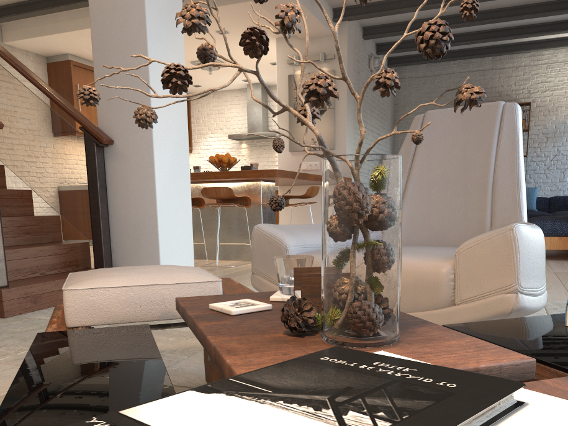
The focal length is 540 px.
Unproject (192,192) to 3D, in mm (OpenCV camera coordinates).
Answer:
(-1002, -217, 6018)

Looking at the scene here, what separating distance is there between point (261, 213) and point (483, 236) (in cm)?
425

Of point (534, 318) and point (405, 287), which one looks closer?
point (534, 318)

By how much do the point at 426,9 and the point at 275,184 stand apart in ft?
9.11

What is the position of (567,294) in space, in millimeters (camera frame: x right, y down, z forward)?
(1807, 518, 3428)

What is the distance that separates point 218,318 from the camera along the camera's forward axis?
39.8 inches

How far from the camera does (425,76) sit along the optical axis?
10.4m

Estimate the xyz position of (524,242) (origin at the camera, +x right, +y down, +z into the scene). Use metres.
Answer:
(0.66, 0.08, 1.49)

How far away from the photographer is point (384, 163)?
767 millimetres

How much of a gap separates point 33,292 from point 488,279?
2.61 m

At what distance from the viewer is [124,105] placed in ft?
12.4

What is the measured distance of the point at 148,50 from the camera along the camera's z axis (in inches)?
146

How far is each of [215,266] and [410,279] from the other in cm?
382

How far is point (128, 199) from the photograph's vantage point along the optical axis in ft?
12.5

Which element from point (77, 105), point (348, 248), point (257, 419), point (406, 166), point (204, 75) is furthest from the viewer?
point (204, 75)

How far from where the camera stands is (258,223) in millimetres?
5735

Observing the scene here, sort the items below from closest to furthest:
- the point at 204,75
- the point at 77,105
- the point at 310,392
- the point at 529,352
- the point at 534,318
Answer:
the point at 310,392 < the point at 529,352 < the point at 534,318 < the point at 77,105 < the point at 204,75

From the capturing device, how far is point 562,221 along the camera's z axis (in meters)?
5.38

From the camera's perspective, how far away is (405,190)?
243cm

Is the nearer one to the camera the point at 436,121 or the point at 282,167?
the point at 436,121

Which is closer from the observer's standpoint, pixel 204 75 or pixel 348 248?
pixel 348 248

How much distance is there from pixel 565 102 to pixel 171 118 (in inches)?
314

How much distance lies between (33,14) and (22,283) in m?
5.01
